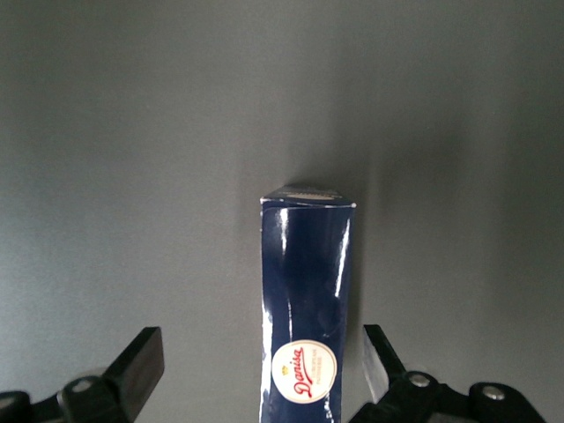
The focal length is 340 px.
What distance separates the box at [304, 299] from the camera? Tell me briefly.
The camera is 15.2 cm from the box at [304, 299].
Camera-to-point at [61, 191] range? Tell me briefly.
26.5 cm or so.
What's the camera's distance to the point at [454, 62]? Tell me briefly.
Roughly 23.8 cm from the viewpoint.
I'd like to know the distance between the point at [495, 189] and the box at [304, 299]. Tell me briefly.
The distance is about 18.5 cm.
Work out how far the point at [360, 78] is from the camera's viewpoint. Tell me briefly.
Its depth is about 24.4 cm.
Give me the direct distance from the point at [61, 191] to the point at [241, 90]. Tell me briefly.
Somewhere around 16.1 cm.
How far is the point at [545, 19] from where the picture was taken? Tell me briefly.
I'd say 22.8 cm.
